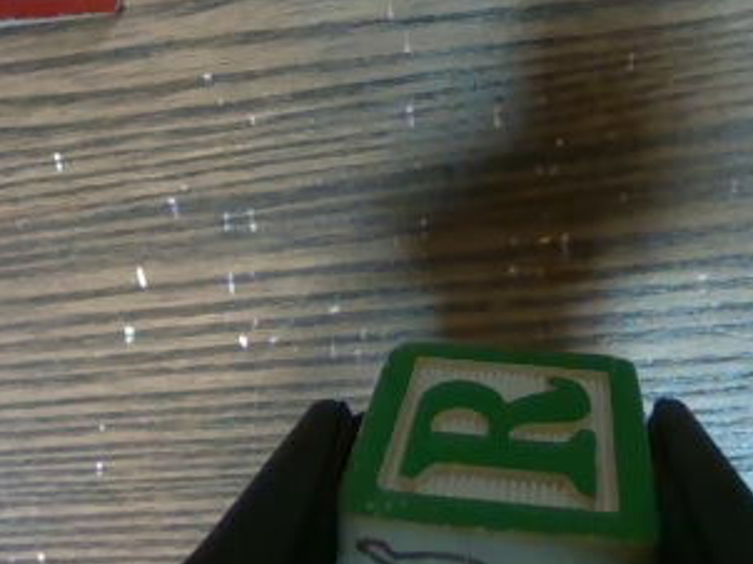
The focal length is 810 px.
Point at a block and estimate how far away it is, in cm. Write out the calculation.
Pixel: (499, 512)
Opposite edges: (345, 477), (649, 477)
Size in the image = 649 - 345 = 304 px
True size ≈ 2.9 cm
Distance from the camera = focal length * true size / size in the image = 810 * 2.9 / 304 = 7.7 cm
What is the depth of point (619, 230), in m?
0.119
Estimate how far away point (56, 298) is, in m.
0.135
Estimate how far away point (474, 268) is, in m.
0.124
